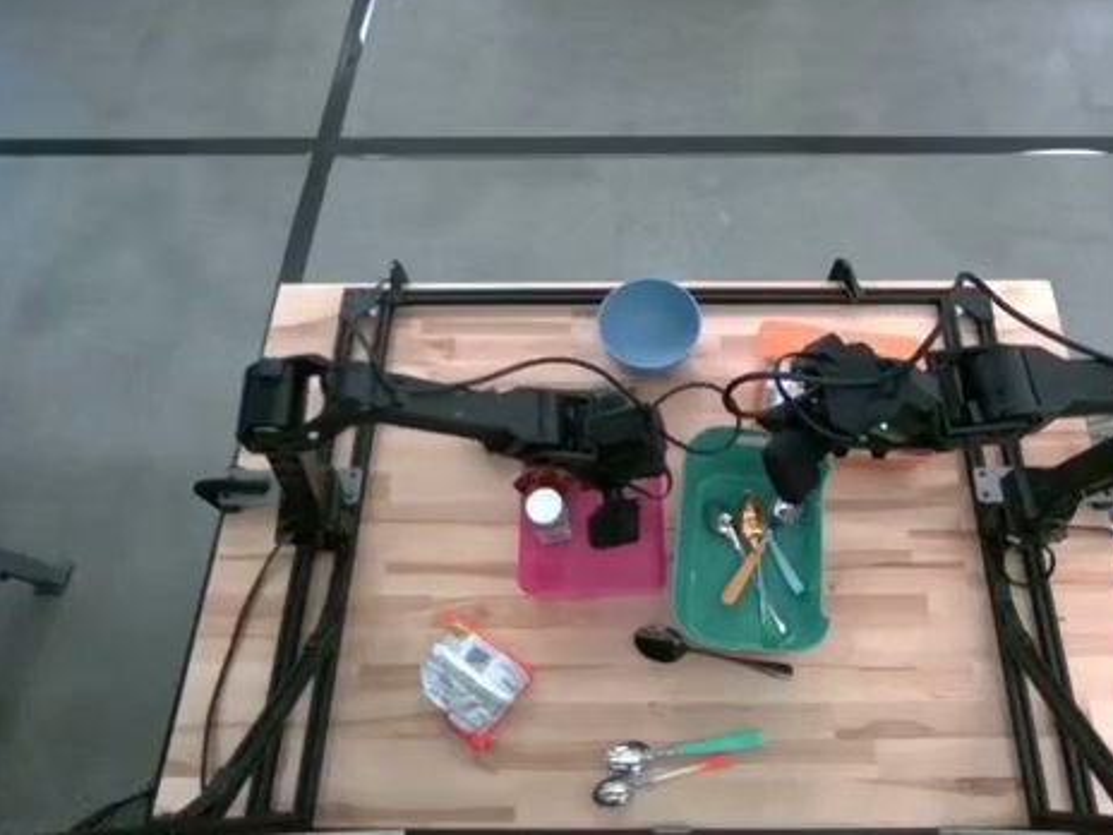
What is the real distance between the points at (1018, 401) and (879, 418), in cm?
11.1
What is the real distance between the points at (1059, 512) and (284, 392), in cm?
83.4
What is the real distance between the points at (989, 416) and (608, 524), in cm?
45.7
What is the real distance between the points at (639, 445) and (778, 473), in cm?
17.7
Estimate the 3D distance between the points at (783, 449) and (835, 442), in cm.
6.7
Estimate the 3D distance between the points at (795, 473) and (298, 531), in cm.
60.1
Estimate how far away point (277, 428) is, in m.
0.682
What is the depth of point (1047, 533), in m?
0.901
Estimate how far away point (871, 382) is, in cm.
59.8
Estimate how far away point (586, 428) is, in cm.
80.5
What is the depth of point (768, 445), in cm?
68.7
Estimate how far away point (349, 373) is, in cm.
68.8
